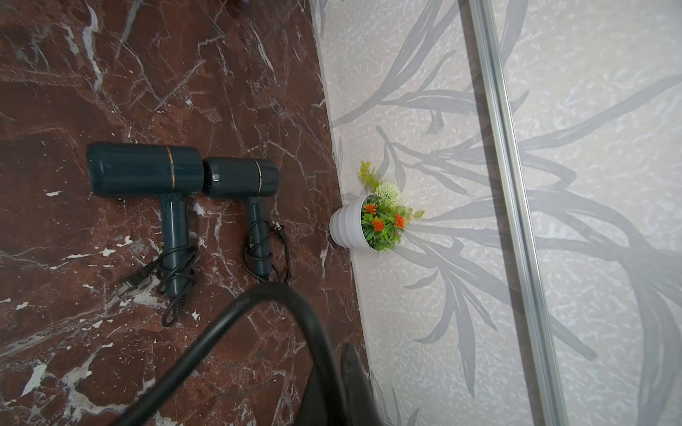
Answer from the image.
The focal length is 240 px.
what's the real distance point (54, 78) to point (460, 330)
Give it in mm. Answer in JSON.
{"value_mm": 775}
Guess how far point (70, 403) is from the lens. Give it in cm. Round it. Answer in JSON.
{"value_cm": 27}
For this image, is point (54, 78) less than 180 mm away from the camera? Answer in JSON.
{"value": false}
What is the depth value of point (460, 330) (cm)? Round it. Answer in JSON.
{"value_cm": 52}
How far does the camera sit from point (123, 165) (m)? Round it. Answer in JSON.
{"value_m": 0.29}
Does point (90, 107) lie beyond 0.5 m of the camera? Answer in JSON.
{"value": false}
